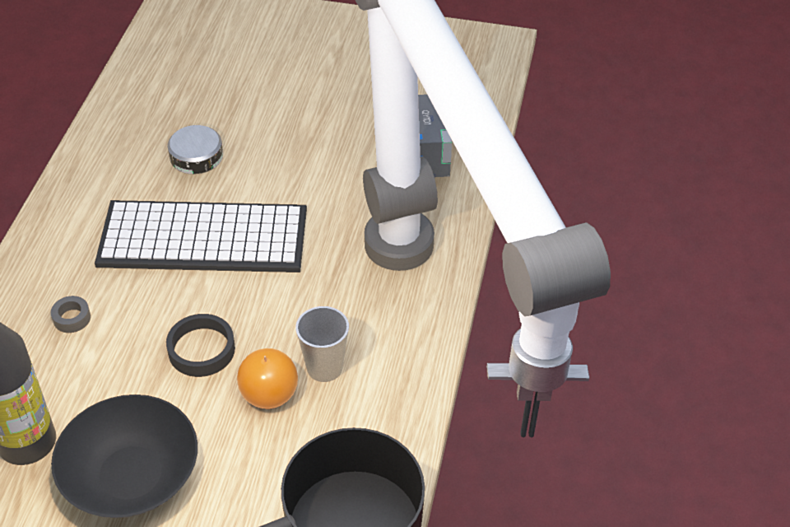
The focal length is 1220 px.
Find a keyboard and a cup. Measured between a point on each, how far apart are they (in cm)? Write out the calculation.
Keyboard: at (202, 236), depth ≈ 181.3 cm
Cup: at (322, 333), depth ≈ 166.1 cm
Gap in the image plane ≈ 23.1 cm
Depth gap = 181.3 − 166.1 = 15.2 cm
Straight-line distance = √(gap in the image plane² + depth gap²) = √(23.1² + 15.2²) = 27.7 cm
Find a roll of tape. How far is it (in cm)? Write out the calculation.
Location: (72, 322)
Edge pixels: (52, 320), (88, 308)
Size in pixels = √((88 − 52)² + (320 − 308)²) = 38 px
Physical size ≈ 5.1 cm
Depth = focal length × physical size ÷ size in pixels = 1220 × 5.1 ÷ 38 = 163.7 cm
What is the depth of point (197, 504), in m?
1.530
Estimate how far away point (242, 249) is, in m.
1.797
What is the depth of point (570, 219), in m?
3.187
